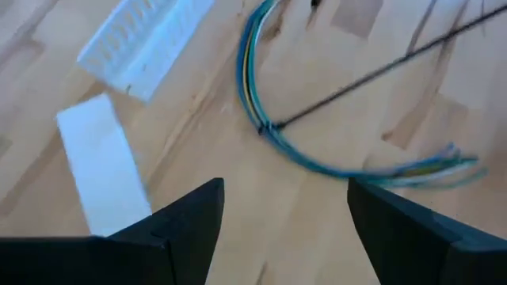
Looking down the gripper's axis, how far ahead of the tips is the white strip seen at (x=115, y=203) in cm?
Approx. 10.1 centimetres.
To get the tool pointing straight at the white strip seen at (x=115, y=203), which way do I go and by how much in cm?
Left by 13.7 centimetres, down by 7.3 centimetres.
